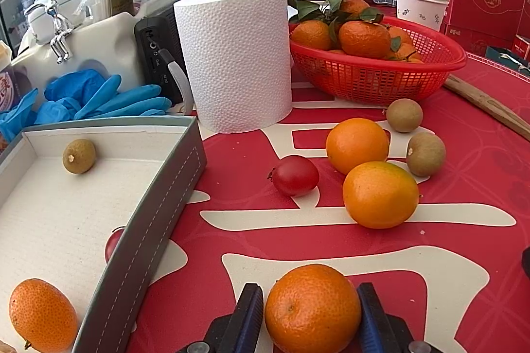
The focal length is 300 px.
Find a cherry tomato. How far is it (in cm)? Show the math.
Pixel: (294, 177)
Opposite edges: (279, 161), (310, 191)
Size in the image = √((310 - 279)² + (191 - 161)²) = 43 px
Physical size ≈ 2.3 cm
Depth = focal length × physical size / size in the image = 300 × 2.3 / 43 = 16.0 cm
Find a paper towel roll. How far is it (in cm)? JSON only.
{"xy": [235, 41], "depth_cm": 15.5}
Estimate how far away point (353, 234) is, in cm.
15.0
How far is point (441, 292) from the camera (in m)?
0.128
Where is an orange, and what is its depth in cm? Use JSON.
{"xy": [313, 306], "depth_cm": 9.6}
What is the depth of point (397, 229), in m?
0.151
